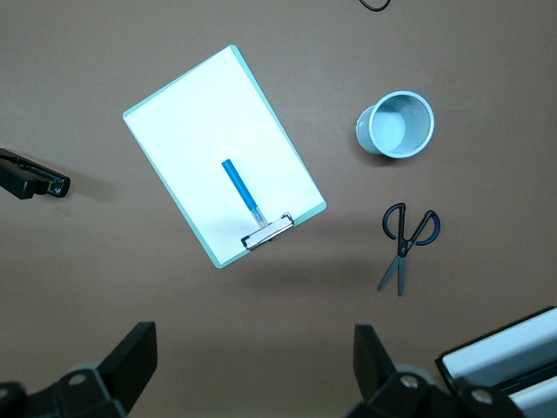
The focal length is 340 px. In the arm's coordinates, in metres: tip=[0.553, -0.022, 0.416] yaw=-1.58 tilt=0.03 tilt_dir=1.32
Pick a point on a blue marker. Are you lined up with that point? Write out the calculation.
Blue marker: pixel (227, 165)
Spot straight below the gripper: (278, 219)
Offset right in the image ~ -0.083 m
Offset up in the image ~ 0.092 m
Image right, in the arm's axes = (cos(yaw), sin(yaw)) = (cos(-1.58), sin(-1.58)) = (-0.009, -1.000)
Image up, in the arm's axes = (-sin(yaw), cos(yaw)) = (1.000, -0.009)
Move = offset right * image right + offset up * image up = -0.083 * (-0.009, -1.000) + 0.092 * (1.000, -0.009) = (0.093, 0.082) m
New position = tip + move = (0.553, -0.022) + (0.093, 0.082) = (0.646, 0.060) m
Distance to move = sqrt(0.093**2 + 0.082**2) = 0.124 m
Lined up (within 0.02 m)? 0.124 >= 0.02, so no
